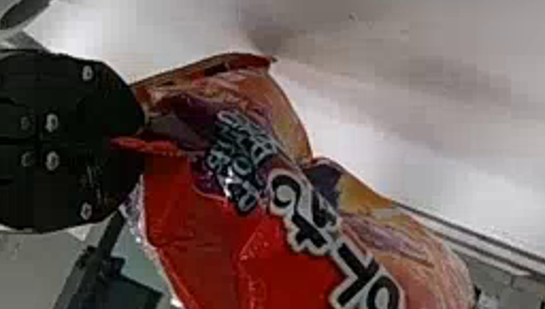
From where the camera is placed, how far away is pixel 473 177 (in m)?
0.351

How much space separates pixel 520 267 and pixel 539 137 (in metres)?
5.524

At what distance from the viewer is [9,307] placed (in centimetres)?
235.3

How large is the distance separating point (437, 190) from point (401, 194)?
87mm

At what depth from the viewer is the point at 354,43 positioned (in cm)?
23.3

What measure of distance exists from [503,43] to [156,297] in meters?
1.598

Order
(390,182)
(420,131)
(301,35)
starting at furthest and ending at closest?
(390,182), (420,131), (301,35)

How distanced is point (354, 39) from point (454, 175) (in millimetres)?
189

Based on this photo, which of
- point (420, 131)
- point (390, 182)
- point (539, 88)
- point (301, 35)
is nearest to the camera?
point (539, 88)

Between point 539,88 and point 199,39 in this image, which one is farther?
point 199,39

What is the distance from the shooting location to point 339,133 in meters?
0.393

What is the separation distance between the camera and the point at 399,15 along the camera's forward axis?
0.633 ft

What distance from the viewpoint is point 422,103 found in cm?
26.4

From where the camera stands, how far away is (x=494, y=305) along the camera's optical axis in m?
8.021

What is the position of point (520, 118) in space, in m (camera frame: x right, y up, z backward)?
(0.126, 0.018, -0.229)

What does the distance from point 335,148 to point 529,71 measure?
0.876 ft

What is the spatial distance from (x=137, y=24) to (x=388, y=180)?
287 mm

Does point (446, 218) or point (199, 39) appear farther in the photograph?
point (446, 218)

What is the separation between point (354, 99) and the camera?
1.003 ft

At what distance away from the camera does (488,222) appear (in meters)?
0.463

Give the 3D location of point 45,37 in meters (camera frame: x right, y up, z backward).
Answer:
(-0.269, 0.140, -0.552)

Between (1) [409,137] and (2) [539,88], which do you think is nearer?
(2) [539,88]

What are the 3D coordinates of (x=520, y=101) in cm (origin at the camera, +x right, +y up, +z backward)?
(11.7, 2.5, -21.4)
